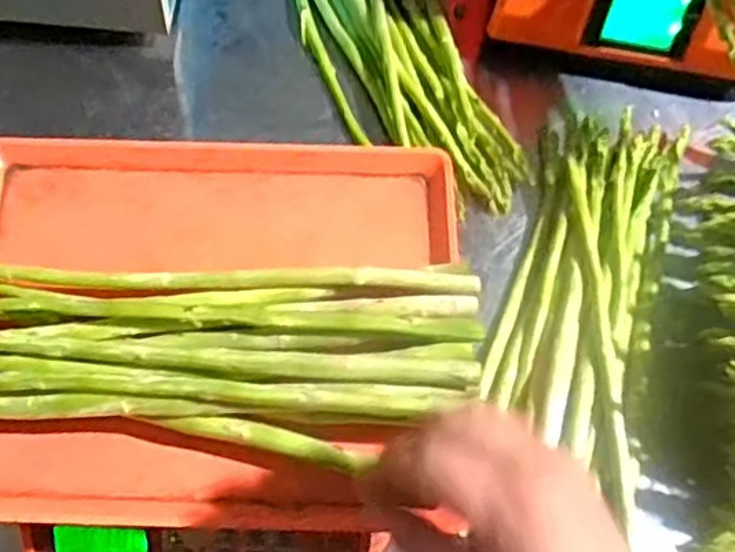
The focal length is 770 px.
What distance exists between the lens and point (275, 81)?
0.672 m

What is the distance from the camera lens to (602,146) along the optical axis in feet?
2.131

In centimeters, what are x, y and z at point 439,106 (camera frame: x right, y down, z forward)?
(5.7, -13.7, 64.7)

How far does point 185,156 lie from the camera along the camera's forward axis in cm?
49.0

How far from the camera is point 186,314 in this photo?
40.9cm

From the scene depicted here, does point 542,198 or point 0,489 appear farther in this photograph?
point 542,198

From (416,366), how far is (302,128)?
31.2cm

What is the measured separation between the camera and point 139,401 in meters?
0.391

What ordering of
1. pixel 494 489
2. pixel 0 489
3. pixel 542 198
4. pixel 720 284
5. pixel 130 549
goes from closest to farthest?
pixel 494 489 → pixel 0 489 → pixel 130 549 → pixel 720 284 → pixel 542 198

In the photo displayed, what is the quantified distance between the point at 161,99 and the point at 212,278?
0.921 feet

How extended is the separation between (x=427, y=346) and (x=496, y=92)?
0.341 m

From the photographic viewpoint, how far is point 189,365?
39.7 centimetres

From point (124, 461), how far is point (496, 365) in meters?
0.284

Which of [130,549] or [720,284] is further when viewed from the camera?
[720,284]

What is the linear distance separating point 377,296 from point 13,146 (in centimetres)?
25.1

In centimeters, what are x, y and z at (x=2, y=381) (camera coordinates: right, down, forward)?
(-19.2, 5.6, 38.6)

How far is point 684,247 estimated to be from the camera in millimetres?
622

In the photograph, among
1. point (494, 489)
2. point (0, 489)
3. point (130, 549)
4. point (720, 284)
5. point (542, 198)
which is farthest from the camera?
point (542, 198)

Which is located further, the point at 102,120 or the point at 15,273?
the point at 102,120

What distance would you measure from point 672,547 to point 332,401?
0.285 metres

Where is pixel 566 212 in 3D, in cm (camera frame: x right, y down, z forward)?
(15.0, -4.8, 61.5)

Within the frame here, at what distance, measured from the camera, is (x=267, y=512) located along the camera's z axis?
0.399 meters

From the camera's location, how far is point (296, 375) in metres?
0.395
